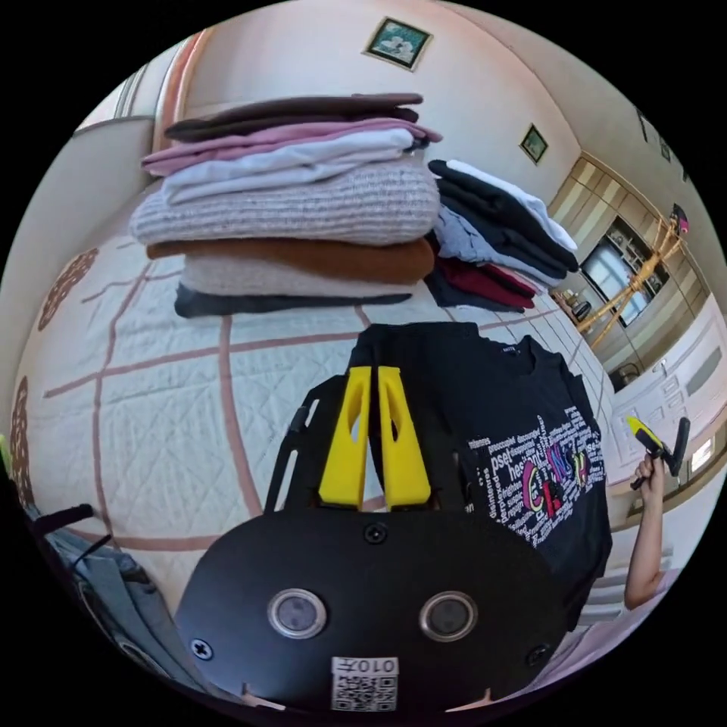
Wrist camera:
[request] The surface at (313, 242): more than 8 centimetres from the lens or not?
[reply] yes
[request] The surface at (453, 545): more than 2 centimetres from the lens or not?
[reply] yes
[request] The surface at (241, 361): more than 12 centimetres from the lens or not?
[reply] yes
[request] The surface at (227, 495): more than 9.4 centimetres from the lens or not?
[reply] yes
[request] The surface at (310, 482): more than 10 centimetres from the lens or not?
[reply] no
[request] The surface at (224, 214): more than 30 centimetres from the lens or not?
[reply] no
